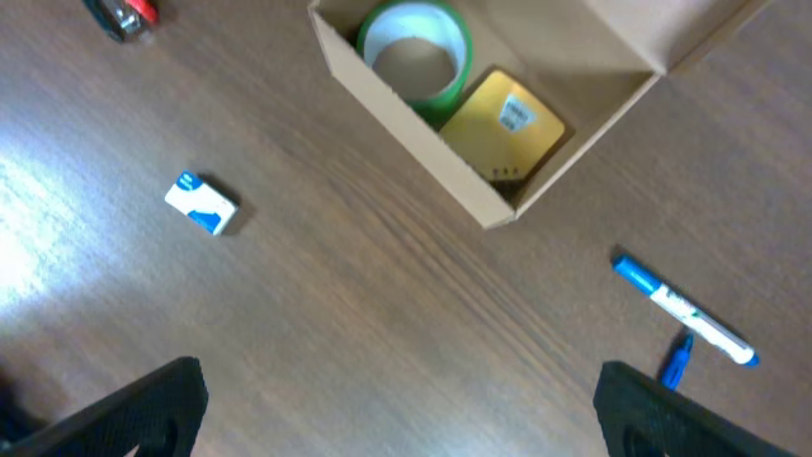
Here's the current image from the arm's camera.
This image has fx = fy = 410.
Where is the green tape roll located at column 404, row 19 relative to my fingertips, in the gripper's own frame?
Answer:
The fingertips will meet the green tape roll located at column 404, row 19 after a gripper-frame move of 0.1 centimeters to the left, 8.6 centimeters up and 29.4 centimeters forward.
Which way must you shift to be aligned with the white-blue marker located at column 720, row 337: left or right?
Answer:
The answer is right.
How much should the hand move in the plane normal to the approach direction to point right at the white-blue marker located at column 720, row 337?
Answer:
The gripper should go 26.1 centimeters to the right and 15.1 centimeters down.
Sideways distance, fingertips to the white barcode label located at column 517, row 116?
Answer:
9.4 centimeters to the right, approximately.
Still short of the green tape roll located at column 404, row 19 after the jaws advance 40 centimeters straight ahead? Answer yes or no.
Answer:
no
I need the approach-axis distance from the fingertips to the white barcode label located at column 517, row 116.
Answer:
28.2 centimeters in the pointing direction.
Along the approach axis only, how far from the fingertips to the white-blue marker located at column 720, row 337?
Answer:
19.9 centimeters more.
